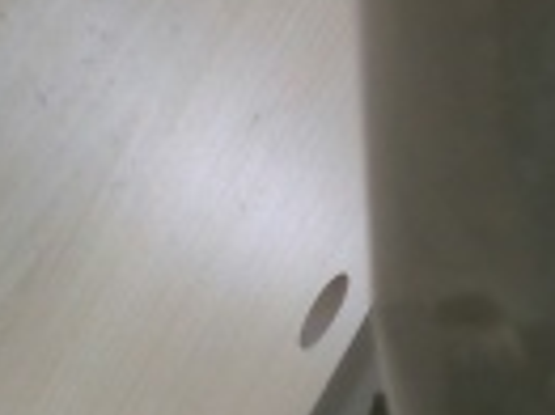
### what is distance of point (x=95, y=323) to the camera
Tell me briefly.
Approximately 35.0 centimetres.

### So is point (x=239, y=137) further from the camera than 80 centimetres, would you say? Write 1 for yes and 0 for no.
0

### Point (x=120, y=82) is how far from the camera? Tell me briefly.
It's about 29.8 centimetres away.

### quick q: point (x=285, y=209) under 70 centimetres from the cam? Write 1 for yes and 0 for no.
1

### Distance from camera: which is greater, point (x=91, y=222) or point (x=324, y=298)? Tell me briefly.
Point (x=324, y=298) is deeper.

### What depth does the camera see point (x=307, y=150) at? Tell me briefly.
Around 43.2 centimetres.

### What is the direct line distance between point (x=95, y=323) and point (x=120, y=82)? Tell me briefly.
My estimate is 9.6 centimetres.

